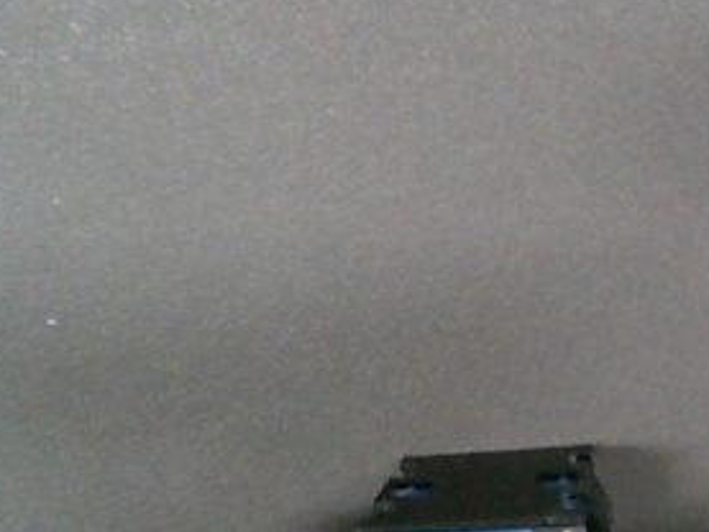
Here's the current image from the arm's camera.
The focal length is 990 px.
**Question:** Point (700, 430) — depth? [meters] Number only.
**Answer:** 0.155

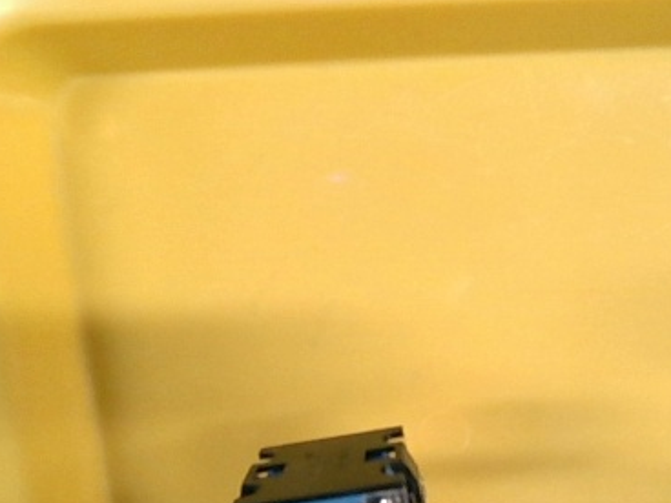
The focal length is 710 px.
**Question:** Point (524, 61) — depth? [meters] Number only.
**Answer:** 0.204

